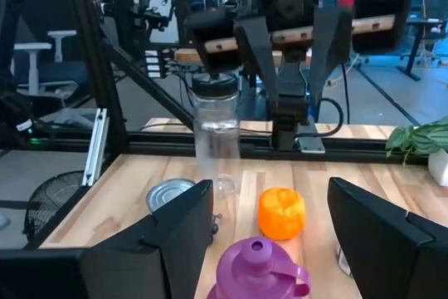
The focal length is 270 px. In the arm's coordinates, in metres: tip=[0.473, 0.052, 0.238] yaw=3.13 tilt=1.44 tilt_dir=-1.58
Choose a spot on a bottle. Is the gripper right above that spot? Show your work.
Bottle: at (258, 272)
Where the gripper would land: (274, 291)
Gap right in the picture ≈ -0.008 m
Gap up in the picture ≈ 0.007 m
Picture right, in the arm's axes = (cos(yaw), sin(yaw)) = (cos(3.13), sin(3.13)) = (-1.000, 0.012)
Picture up, in the arm's axes = (-sin(yaw), cos(yaw)) = (-0.012, -1.000)
Move = gap right × picture right + gap up × picture up = -0.008 × (-1.000, 0.012) + 0.007 × (-0.012, -1.000) = (0.008, -0.007) m
Goal = tip + move = (0.473, 0.052) + (0.008, -0.007) = (0.481, 0.045) m
Distance to move = √(0.008² + (-0.007)²) = 0.011 m
Lined up (within 0.02 m)? 0.011 < 0.02, so yes
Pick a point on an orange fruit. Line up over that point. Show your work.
Orange fruit: at (282, 208)
Where the gripper would land: (274, 291)
Gap right in the picture ≈ 0.028 m
Gap up in the picture ≈ 0.203 m
Picture right, in the arm's axes = (cos(yaw), sin(yaw)) = (cos(3.13), sin(3.13)) = (-1.000, 0.012)
Picture up, in the arm's axes = (-sin(yaw), cos(yaw)) = (-0.012, -1.000)
Move = gap right × picture right + gap up × picture up = 0.028 × (-1.000, 0.012) + 0.203 × (-0.012, -1.000) = (-0.030, -0.203) m
Goal = tip + move = (0.473, 0.052) + (-0.030, -0.203) = (0.443, -0.151) m
Distance to move = √((-0.030)² + (-0.203)²) = 0.205 m
Lined up to begin with (within 0.02 m)? 0.205 ≥ 0.02, so no
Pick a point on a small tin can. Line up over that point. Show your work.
Small tin can: at (172, 187)
Where the gripper would land: (274, 291)
Gap right in the picture ≈ -0.146 m
Gap up in the picture ≈ 0.271 m
Picture right, in the arm's axes = (cos(yaw), sin(yaw)) = (cos(3.13), sin(3.13)) = (-1.000, 0.012)
Picture up, in the arm's axes = (-sin(yaw), cos(yaw)) = (-0.012, -1.000)
Move = gap right × picture right + gap up × picture up = -0.146 × (-1.000, 0.012) + 0.271 × (-0.012, -1.000) = (0.143, -0.273) m
Goal = tip + move = (0.473, 0.052) + (0.143, -0.273) = (0.616, -0.221) m
Distance to move = √(0.143² + (-0.273)²) = 0.308 m
Lined up to begin with (within 0.02 m)? 0.308 ≥ 0.02, so no
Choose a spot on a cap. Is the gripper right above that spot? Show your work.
Cap: at (212, 86)
Where the gripper would land: (274, 291)
Gap right in the picture ≈ -0.065 m
Gap up in the picture ≈ 0.283 m
Picture right, in the arm's axes = (cos(yaw), sin(yaw)) = (cos(3.13), sin(3.13)) = (-1.000, 0.012)
Picture up, in the arm's axes = (-sin(yaw), cos(yaw)) = (-0.012, -1.000)
Move = gap right × picture right + gap up × picture up = -0.065 × (-1.000, 0.012) + 0.283 × (-0.012, -1.000) = (0.062, -0.284) m
Goal = tip + move = (0.473, 0.052) + (0.062, -0.284) = (0.535, -0.232) m
Distance to move = √(0.062² + (-0.284)²) = 0.291 m
Lined up (within 0.02 m)? 0.291 ≥ 0.02, so no
